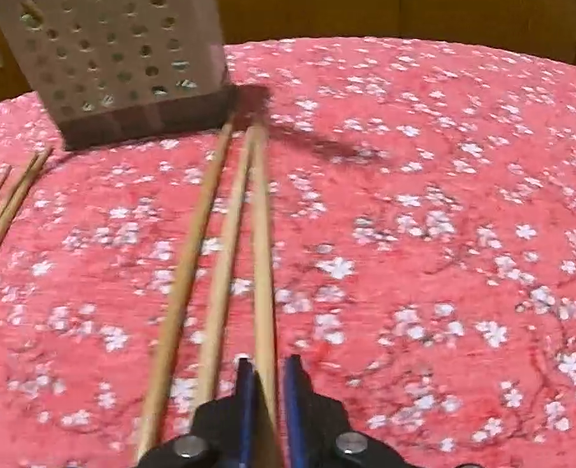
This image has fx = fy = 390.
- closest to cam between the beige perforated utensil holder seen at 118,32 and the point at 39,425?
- The point at 39,425
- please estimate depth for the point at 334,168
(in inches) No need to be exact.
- 8 in
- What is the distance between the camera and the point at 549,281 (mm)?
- 142 mm
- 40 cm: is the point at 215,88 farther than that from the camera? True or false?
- False
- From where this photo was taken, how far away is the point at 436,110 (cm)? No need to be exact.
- 24 cm
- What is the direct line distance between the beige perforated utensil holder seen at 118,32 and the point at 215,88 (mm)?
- 70 mm
